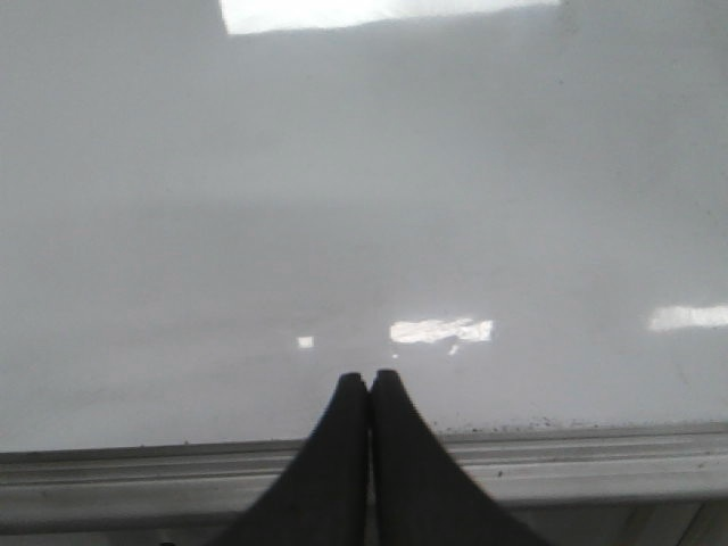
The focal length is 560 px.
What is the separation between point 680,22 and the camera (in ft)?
0.590

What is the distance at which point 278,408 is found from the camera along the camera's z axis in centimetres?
17.2

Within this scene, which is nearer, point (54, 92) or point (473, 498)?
point (473, 498)

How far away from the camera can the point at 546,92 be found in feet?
0.586

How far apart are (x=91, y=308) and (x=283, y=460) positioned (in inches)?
2.98

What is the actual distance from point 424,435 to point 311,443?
0.058 feet

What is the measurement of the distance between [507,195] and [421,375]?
0.210 feet

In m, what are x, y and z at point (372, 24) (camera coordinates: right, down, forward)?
(0.001, -0.075, 0.177)

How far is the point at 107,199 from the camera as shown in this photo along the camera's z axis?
0.175m

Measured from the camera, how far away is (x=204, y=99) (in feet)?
0.580

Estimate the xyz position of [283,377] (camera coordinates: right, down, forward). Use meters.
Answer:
(-0.026, 0.036, 0.173)

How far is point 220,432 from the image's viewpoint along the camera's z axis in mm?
171

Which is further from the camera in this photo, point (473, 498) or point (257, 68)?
point (257, 68)

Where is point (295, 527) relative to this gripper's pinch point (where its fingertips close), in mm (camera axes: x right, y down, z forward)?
(-9, -1, -53)

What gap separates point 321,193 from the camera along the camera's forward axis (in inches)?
6.98

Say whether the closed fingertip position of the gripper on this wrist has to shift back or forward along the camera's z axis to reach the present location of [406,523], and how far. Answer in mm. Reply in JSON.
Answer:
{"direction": "back", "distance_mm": 53}

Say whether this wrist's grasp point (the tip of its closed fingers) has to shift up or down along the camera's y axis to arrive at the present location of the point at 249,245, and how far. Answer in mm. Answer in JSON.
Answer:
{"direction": "up", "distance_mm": 37}

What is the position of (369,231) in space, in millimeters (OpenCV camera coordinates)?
(0, -10, 178)

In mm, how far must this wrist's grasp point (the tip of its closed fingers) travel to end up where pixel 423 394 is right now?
59

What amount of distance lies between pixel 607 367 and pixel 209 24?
164 mm

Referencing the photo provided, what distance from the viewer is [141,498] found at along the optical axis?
0.564 feet

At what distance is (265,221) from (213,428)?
0.215ft

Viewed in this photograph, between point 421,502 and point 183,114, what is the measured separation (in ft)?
0.481

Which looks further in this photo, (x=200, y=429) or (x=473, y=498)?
(x=200, y=429)

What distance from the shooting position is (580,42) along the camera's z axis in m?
0.179
